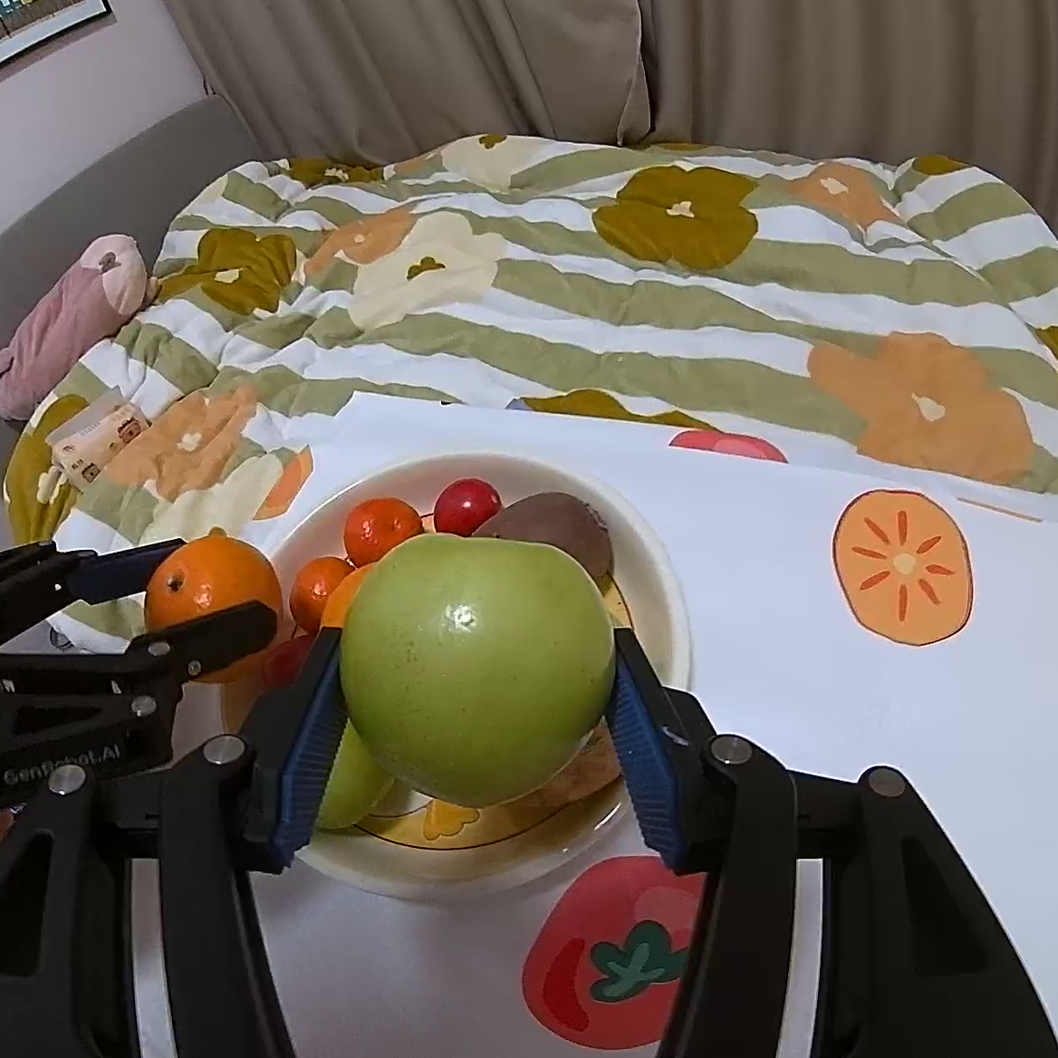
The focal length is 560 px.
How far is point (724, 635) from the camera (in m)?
0.212
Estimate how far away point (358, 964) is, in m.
0.163
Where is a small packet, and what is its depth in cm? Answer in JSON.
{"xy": [100, 437], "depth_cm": 68.1}
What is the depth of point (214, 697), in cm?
25.1
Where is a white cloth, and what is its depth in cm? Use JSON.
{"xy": [879, 696], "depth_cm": 17.3}
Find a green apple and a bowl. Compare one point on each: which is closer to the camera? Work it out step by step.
Green apple: pixel (476, 668), depth ~ 8.8 cm
Bowl: pixel (657, 596), depth ~ 20.2 cm
Comparison: 8.8 < 20.2
Closer: green apple
